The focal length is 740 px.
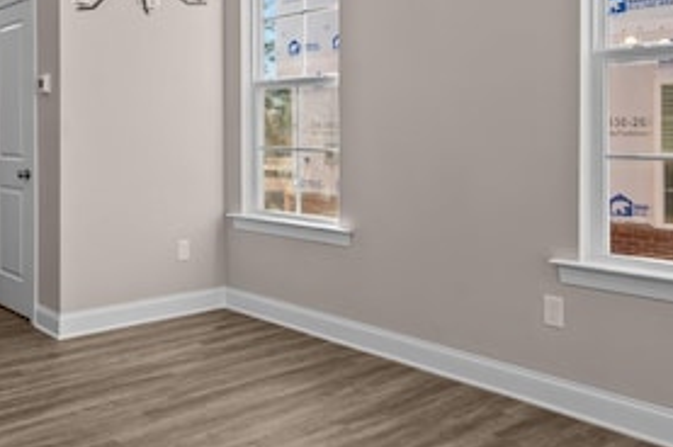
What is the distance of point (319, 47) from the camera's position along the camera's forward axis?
14.5ft

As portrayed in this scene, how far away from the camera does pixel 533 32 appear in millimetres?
3329

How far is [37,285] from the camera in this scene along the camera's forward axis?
4.47 metres

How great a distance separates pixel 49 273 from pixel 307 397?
1852 millimetres

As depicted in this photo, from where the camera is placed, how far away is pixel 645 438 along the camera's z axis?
3.16m

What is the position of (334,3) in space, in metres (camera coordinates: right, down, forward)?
(-0.02, -1.30, 4.28)

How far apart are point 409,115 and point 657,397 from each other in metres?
1.65

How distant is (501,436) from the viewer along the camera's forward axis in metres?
3.14

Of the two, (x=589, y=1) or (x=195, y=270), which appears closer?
(x=589, y=1)

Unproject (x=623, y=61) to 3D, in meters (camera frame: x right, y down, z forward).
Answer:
(1.16, -0.68, 3.17)

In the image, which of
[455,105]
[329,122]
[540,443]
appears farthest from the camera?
[329,122]

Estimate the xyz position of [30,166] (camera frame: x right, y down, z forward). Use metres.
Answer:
(-1.91, -0.36, 4.43)

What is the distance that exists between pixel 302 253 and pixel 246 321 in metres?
0.60

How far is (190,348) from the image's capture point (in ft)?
13.5

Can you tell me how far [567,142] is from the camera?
328cm

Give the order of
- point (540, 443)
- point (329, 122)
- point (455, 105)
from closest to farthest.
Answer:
point (540, 443) < point (455, 105) < point (329, 122)

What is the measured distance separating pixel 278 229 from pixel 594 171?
200 centimetres

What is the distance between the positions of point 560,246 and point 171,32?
2676 millimetres

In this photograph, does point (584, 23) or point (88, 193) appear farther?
point (88, 193)

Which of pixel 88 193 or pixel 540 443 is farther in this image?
pixel 88 193

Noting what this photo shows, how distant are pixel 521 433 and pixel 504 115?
1350 millimetres

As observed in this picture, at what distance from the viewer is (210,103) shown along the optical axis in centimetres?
485

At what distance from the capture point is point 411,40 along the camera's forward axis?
149 inches
